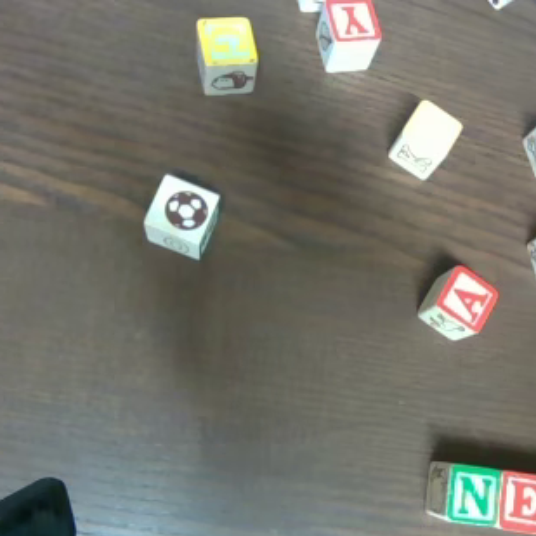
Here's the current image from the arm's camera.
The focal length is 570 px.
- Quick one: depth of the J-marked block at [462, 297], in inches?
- Approx. 12.5 in.
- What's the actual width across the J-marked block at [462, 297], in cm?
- Approx. 3.5 cm.
